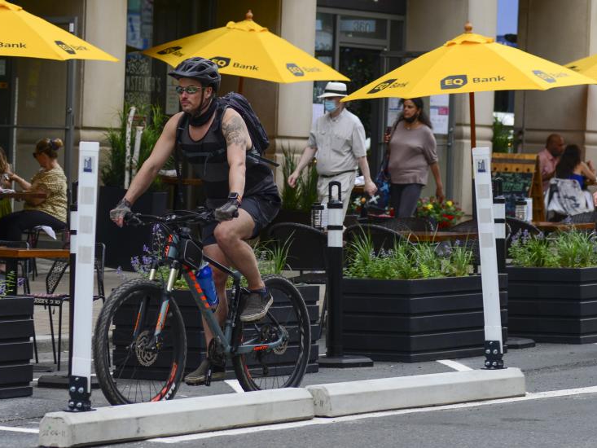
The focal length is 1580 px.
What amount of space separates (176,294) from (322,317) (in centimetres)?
215

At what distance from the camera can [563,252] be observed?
1168cm

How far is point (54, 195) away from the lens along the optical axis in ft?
48.0

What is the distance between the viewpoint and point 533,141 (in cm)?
2249

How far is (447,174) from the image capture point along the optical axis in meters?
20.7

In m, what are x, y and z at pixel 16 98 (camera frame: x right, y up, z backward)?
(-3.02, 1.35, -16.93)

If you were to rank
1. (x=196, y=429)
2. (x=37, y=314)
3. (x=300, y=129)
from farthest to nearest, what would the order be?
(x=300, y=129), (x=37, y=314), (x=196, y=429)

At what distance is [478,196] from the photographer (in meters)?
9.11

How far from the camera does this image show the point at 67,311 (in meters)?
12.9

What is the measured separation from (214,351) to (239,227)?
0.65 m

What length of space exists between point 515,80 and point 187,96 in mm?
4949

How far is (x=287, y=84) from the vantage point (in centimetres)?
1833

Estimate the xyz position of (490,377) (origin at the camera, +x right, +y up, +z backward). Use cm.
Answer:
(106, -85, -874)

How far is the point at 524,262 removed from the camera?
1179 centimetres

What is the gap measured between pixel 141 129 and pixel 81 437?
921cm

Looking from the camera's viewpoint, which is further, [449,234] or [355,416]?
[449,234]

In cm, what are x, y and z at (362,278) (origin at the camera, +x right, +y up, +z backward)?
(43, -36, -1054)

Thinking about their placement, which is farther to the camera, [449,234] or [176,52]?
[176,52]

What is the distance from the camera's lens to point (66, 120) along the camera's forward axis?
16.1 metres

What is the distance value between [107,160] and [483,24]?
21.9 feet

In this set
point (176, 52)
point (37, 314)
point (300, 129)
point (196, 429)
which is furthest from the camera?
point (300, 129)

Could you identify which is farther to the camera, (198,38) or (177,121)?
(198,38)

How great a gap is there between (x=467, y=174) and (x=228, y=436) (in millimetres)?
13662
